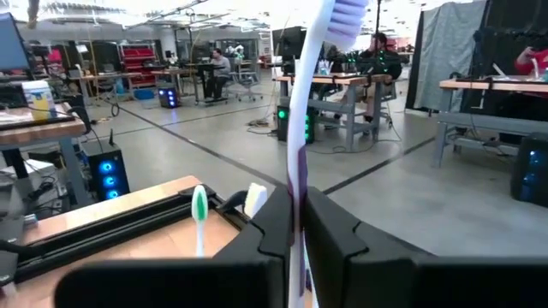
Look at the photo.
Looking at the wrist feed, should the fingers be moved up or down to point at the toothbrush at <199, 205>?
down
How far does the TCP still need to travel forward to reach the level of the toothbrush at <199, 205>? (in cm) Just the number.
11.2
Which way, and how far, should the hand shift sideways to be centered on the toothbrush at <199, 205>? (in cm) Just the number. Use signs: + is right.
-7.4
